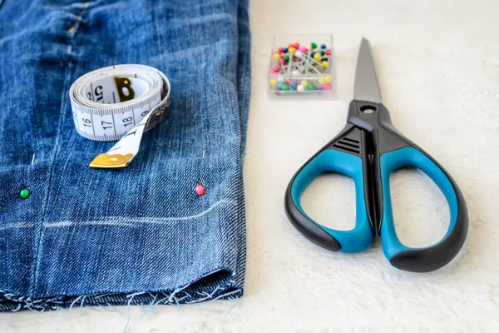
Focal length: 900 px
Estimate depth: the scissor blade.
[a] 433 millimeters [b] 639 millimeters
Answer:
b
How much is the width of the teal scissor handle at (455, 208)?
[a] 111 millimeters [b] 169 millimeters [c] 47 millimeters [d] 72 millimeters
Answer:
c
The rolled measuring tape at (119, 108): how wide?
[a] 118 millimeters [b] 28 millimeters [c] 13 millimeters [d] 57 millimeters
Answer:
d
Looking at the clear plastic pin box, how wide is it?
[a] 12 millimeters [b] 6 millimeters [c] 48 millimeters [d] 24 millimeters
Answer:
c
